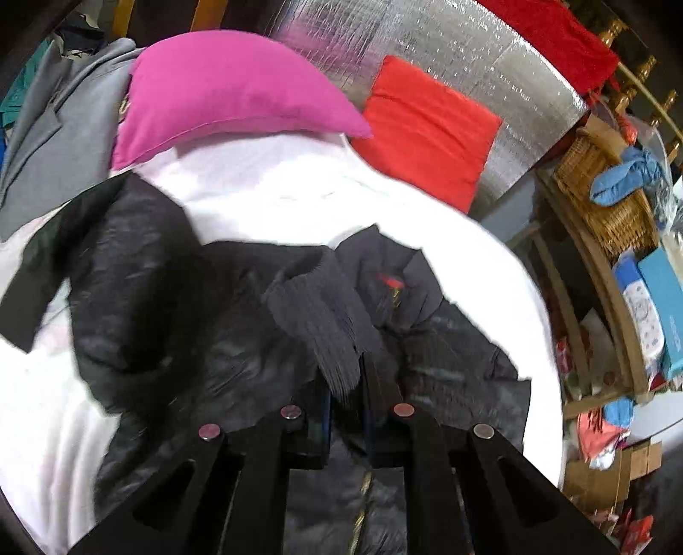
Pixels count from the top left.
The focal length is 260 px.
closest to lens, the red label at column 391, row 280 or the dark padded jacket at column 179, row 325:
The dark padded jacket
the red label at column 391, row 280 to the dark padded jacket at column 179, row 325 dist:
27 centimeters
farther from lens, the surface at column 390, row 454 or the white bedspread at column 265, row 188:
The white bedspread at column 265, row 188
the surface at column 147, row 414 or the surface at column 211, row 434 in front:
The surface at column 211, row 434
farther from camera (the surface at column 224, row 206 vs the surface at column 414, row 450):
The surface at column 224, row 206
the surface at column 440, row 252 distance to camera:
48 centimeters
